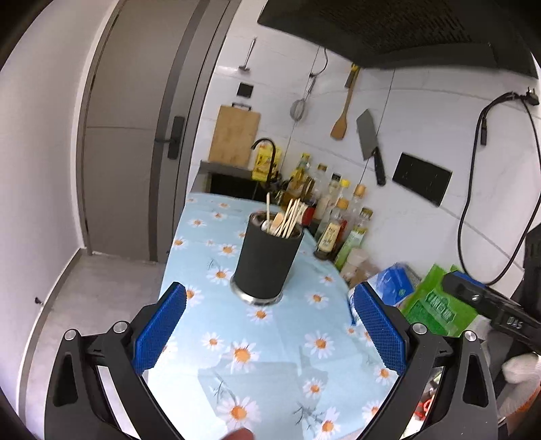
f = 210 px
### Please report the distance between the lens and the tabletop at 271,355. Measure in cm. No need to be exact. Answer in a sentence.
The tabletop at 271,355 sits about 31 cm away.

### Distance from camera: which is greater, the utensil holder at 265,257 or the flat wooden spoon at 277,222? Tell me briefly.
Farther: the flat wooden spoon

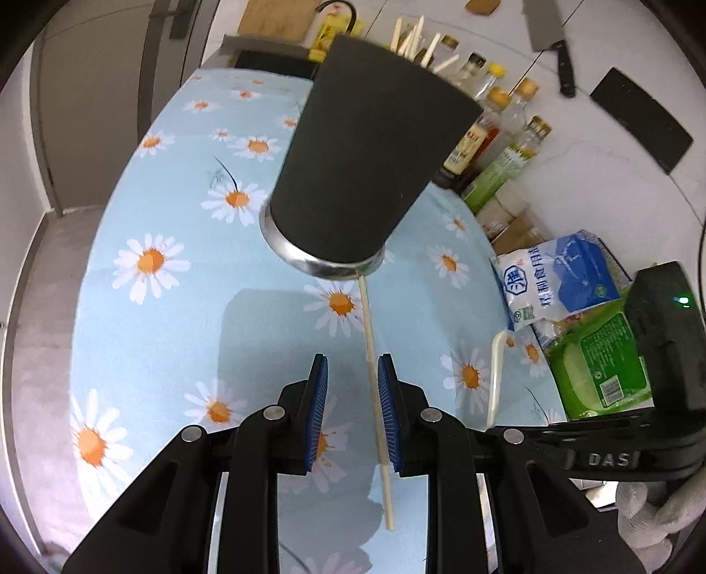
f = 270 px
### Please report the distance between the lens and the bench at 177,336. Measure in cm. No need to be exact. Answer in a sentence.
The bench at 177,336 sits about 14 cm away.

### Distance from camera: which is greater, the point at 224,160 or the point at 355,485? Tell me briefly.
Farther: the point at 224,160

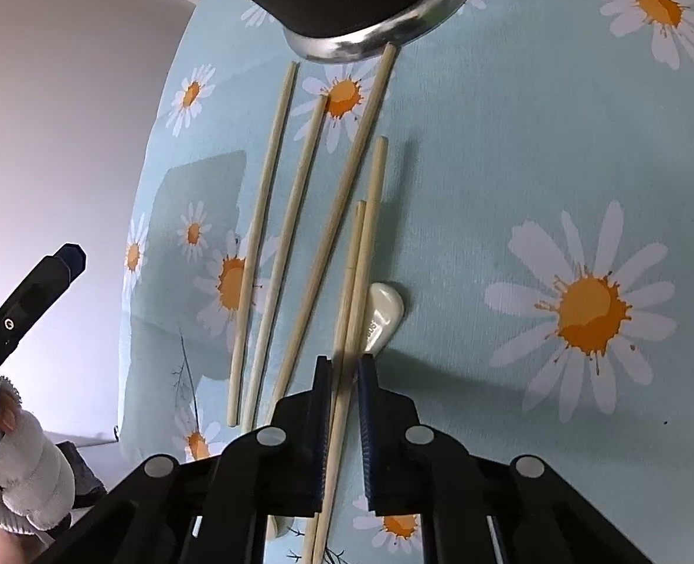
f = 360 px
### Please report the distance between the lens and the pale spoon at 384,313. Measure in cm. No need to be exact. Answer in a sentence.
The pale spoon at 384,313 sits about 13 cm away.

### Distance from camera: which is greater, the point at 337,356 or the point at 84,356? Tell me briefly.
Farther: the point at 84,356

